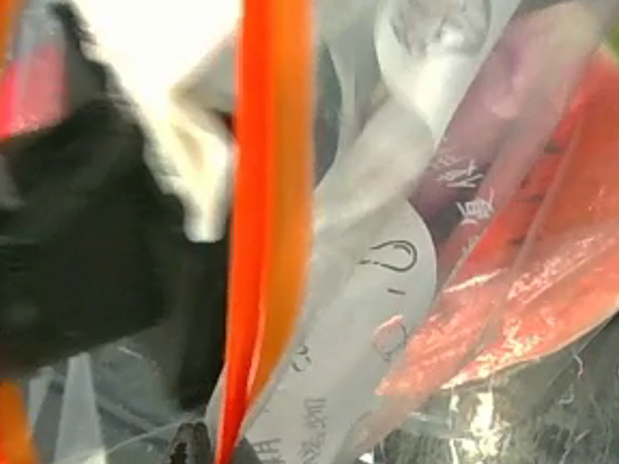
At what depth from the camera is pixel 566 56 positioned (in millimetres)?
240

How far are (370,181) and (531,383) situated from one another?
0.177 meters

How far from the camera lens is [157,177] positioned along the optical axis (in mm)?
189

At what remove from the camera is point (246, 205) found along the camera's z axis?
0.113 metres

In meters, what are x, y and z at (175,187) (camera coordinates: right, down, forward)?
(-0.029, -0.009, 0.181)

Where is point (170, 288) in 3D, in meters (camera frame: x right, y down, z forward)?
(-0.033, 0.014, 0.198)

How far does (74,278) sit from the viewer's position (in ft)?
0.610

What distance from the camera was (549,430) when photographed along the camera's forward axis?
12.02 inches

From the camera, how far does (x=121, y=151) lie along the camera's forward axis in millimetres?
190

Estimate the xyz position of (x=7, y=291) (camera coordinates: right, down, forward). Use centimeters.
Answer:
(-6.6, 1.3, 17.7)

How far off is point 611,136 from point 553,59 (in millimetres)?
26

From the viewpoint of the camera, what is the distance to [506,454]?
315 mm

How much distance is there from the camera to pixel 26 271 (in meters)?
0.179

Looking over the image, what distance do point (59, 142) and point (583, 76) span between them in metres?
0.140

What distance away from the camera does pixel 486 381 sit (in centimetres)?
31.5

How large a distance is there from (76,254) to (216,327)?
41 mm

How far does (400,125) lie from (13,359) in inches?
3.92
